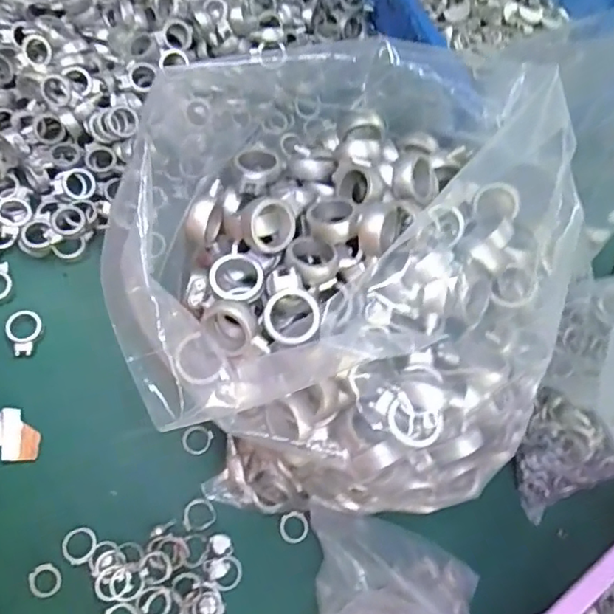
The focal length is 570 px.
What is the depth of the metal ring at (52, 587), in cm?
37.4
